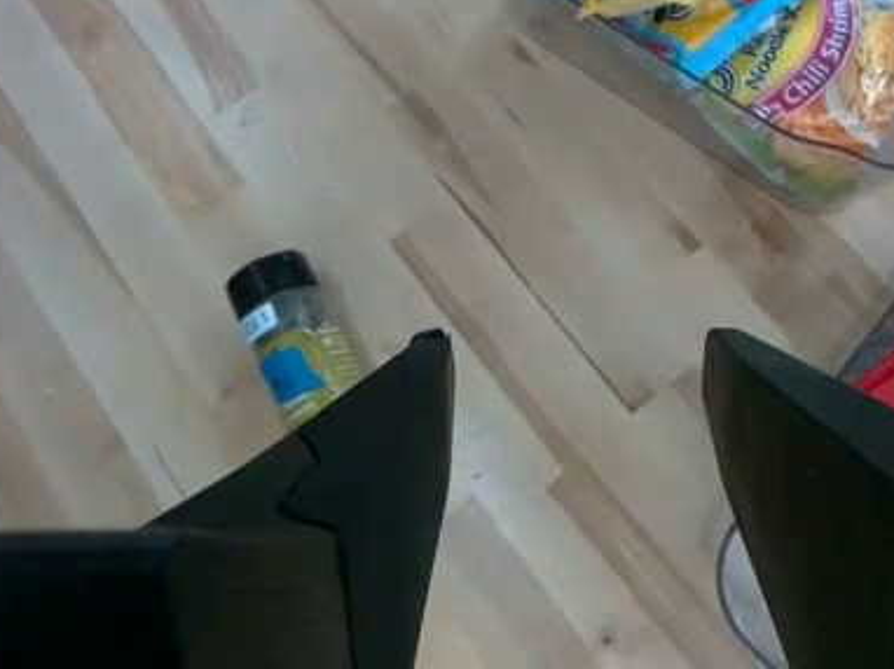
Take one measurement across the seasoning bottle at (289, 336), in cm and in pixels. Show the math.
True size ≈ 3.9 cm
Opposite edges: (255, 354), (328, 317)
Size in the image = √((328 - 255)² + (354 - 317)²) = 82 px
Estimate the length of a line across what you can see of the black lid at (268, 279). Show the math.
True size ≈ 4.2 cm
Opposite edges: (228, 297), (307, 263)
Size in the image = √((307 - 228)² + (297 - 263)²) = 86 px
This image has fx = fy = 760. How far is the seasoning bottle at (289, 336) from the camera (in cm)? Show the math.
Distance = focal length · true size / size in the image = 760 · 3.9 / 82 = 36.1 cm
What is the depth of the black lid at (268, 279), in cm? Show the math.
Distance = focal length · true size / size in the image = 760 · 4.2 / 86 = 37.1 cm
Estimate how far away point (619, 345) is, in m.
0.40
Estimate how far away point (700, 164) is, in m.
0.42
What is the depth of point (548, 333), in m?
0.40
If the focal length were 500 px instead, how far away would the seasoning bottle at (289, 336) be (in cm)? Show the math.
Distance = focal length · true size / size in the image = 500 · 3.9 / 82 = 23.8 cm
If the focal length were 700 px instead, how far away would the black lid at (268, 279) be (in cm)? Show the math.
Distance = focal length · true size / size in the image = 700 · 4.2 / 86 = 34.2 cm
